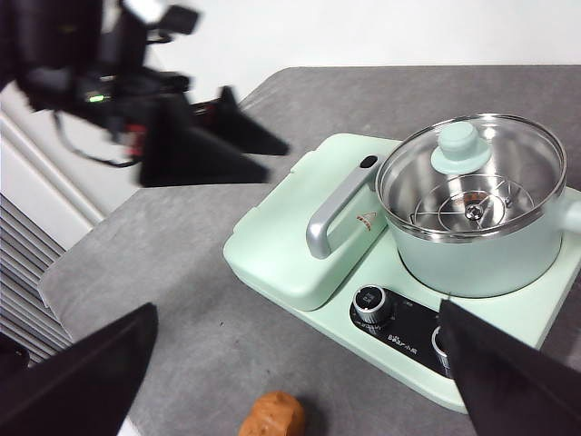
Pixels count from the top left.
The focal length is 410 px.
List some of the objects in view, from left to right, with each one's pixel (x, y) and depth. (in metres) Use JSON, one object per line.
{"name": "orange-brown bread", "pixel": [274, 413], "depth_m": 0.381}
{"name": "light green electric cooker", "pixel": [363, 241], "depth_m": 0.456}
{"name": "glass pot lid", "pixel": [464, 178], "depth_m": 0.353}

